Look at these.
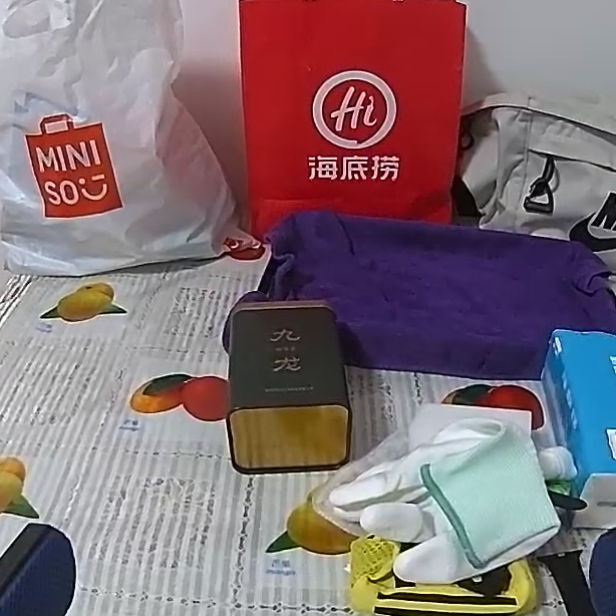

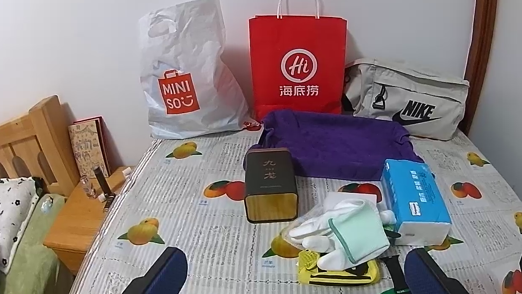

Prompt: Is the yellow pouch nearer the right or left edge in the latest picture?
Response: right

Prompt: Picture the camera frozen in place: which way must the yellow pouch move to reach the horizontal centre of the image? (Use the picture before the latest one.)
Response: left

